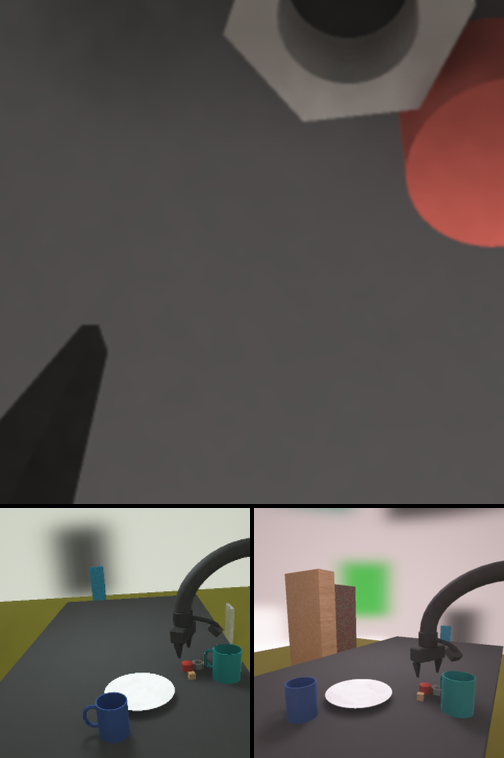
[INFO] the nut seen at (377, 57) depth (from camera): 5.2 inches
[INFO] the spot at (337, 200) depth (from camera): 6.7 inches
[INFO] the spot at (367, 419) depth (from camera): 8.9 inches
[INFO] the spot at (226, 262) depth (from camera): 7.4 inches
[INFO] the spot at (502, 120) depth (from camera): 4.8 inches
